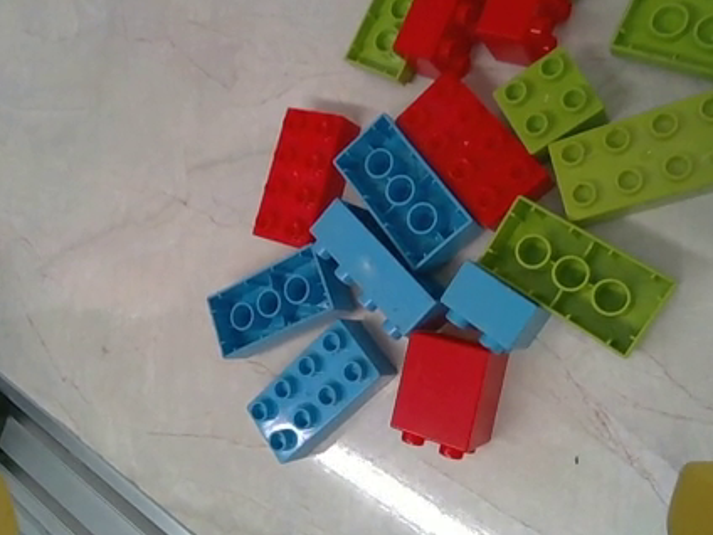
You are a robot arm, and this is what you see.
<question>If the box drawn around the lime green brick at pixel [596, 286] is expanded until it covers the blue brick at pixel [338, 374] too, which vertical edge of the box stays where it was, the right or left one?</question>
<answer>right</answer>
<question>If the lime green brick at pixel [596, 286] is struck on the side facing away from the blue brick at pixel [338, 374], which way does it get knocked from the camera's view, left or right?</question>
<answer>left</answer>
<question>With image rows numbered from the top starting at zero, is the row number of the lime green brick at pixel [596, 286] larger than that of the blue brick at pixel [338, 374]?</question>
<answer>no</answer>
